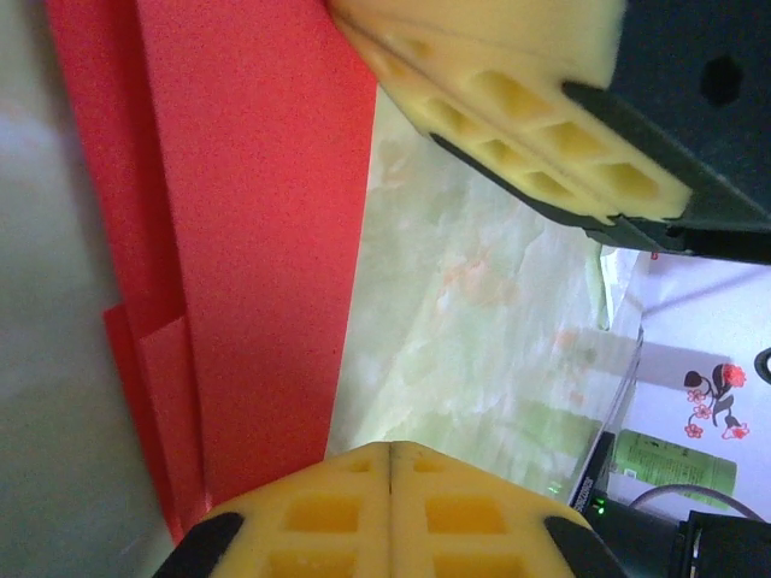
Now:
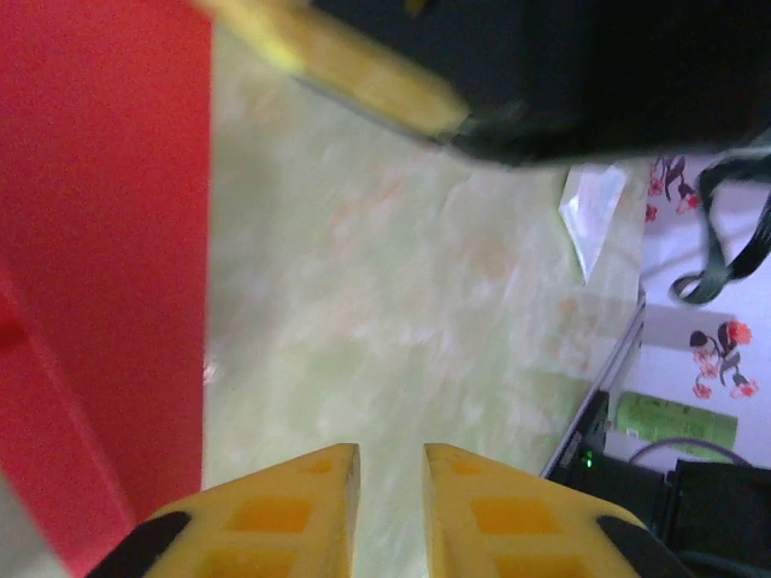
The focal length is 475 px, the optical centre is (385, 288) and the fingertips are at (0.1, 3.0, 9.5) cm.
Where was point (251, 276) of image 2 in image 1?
[367, 362]
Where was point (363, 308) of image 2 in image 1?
[450, 382]
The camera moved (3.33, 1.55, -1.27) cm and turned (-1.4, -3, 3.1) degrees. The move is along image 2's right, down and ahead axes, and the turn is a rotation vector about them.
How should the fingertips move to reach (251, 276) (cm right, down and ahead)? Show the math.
Same point in image 1: (367, 362)
Lens distortion: small
With the camera's turn undone = (367, 362) rotated by (1.4, 3, -3.1) degrees = (396, 350)
Disparity in x = 396 − 251 = 145 px
Pixels from centre = 396 − 385 = 11 px
Depth = (focal length × move right − pixels from centre × move ahead) ÷ disparity = (475 × 3.33 − 11 × (-1.27)) ÷ 145 = (1581.75 − (-13.97)) ÷ 145 = 1595.72 ÷ 145 = 11.0 cm
Right of the camera = (x − centre x) × depth ÷ focal length = (251 − 385) × 11.0 ÷ 475 = -3.1 cm
Down from the camera = (y − centre y) × depth ÷ focal length = (276 − 288) × 11.0 ÷ 475 = -0.3 cm
From the fingertips = (right, down, depth) − fingertips = (-3.1, -0.3, 11.0) − (0.1, 3.0, 9.5) = (-3.2, -3.3, 1.5) cm
Between the fingers? no
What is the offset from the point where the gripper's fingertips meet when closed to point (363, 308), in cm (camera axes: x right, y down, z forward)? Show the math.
Same point in image 1: (450, 382)
Lens distortion: small
With the camera's turn undone = (450, 382) rotated by (1.4, 3, -3.1) degrees = (480, 366)
Disparity in x = 480 − 363 = 117 px
Pixels from centre = 480 − 385 = 95 px
Depth = (focal length × move right − pixels from centre × move ahead) ÷ disparity = (475 × 3.33 − 95 × (-1.27)) ÷ 117 = (1581.75 − (-120.65)) ÷ 117 = 1702.4 ÷ 117 = 14.6 cm
Right of the camera = (x − centre x) × depth ÷ focal length = (363 − 385) × 14.6 ÷ 475 = -0.7 cm
Down from the camera = (y − centre y) × depth ÷ focal length = (308 − 288) × 14.6 ÷ 475 = 0.6 cm
From the fingertips = (right, down, depth) − fingertips = (-0.7, 0.6, 14.6) − (0.1, 3.0, 9.5) = (-0.8, -2.4, 5.1) cm
Between the fingers? no
